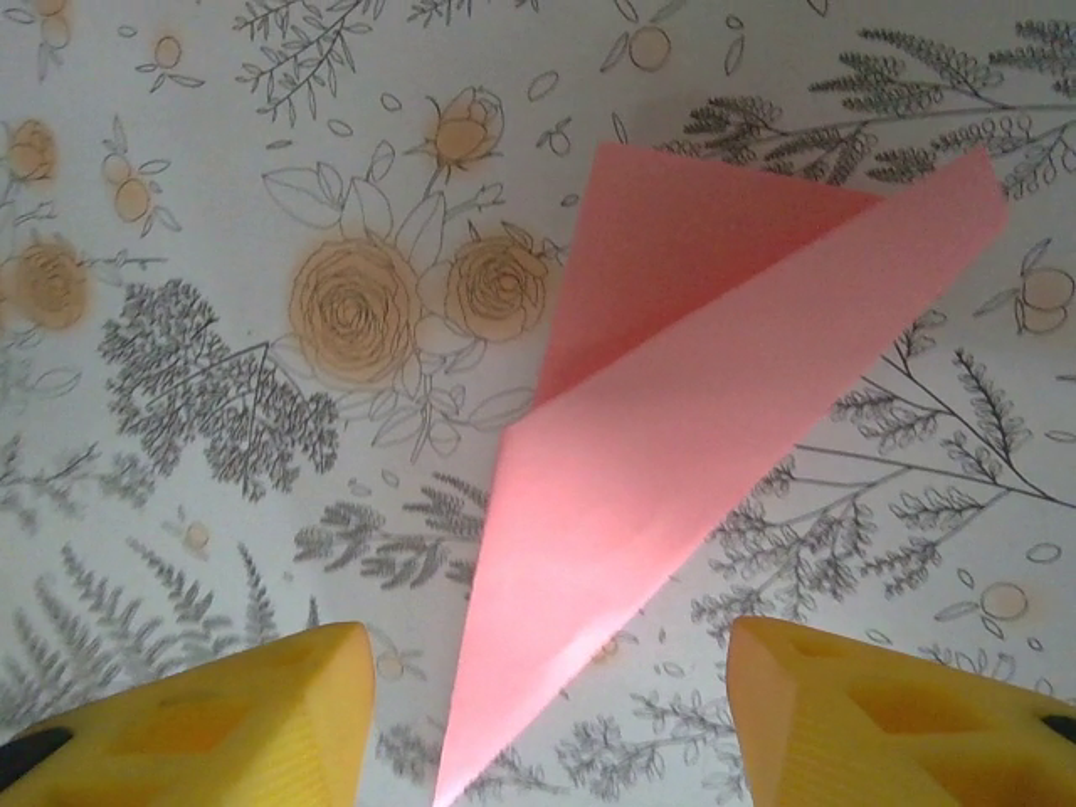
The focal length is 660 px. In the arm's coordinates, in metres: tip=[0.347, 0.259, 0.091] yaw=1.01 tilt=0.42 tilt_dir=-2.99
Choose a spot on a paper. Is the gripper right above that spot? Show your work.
Paper: at (730, 295)
Where the gripper would land: (616, 535)
Offset right in the picture ≈ 0.023 m
Offset up in the picture ≈ 0.051 m
Picture right, in the arm's axes = (cos(yaw), sin(yaw)) = (cos(1.01), sin(1.01)) = (0.532, 0.847)
Picture up, in the arm's axes = (-sin(yaw), cos(yaw)) = (-0.847, 0.532)
Move = offset right × picture right + offset up × picture up = 0.023 × (0.532, 0.847) + 0.051 × (-0.847, 0.532) = (-0.031, 0.047) m
Target = tip + move = (0.347, 0.259) + (-0.031, 0.047) = (0.316, 0.306) m
Length of the move = √((-0.031)² + 0.047²) = 0.056 m
Lined up (within 0.02 m)? 0.056 ≥ 0.02, so no
